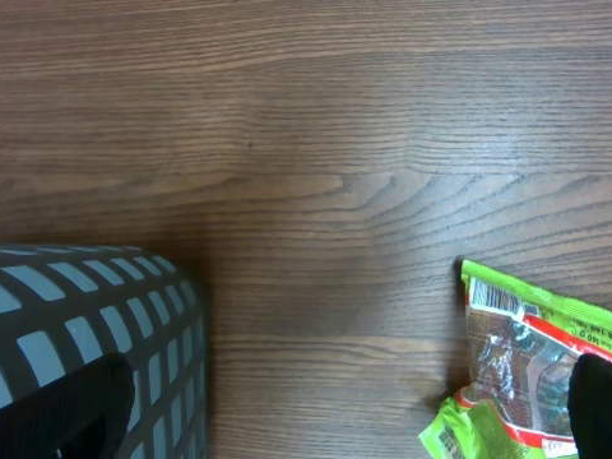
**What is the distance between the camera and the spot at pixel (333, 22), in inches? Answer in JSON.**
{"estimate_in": 12.0}

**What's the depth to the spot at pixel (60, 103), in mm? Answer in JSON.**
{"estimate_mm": 346}

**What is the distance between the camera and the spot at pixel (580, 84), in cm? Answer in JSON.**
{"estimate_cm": 27.7}

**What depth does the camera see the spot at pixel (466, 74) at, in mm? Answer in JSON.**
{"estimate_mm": 291}

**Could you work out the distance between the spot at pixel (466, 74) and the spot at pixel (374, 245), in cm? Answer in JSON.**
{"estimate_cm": 14.2}

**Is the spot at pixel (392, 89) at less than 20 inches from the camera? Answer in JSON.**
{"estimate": true}

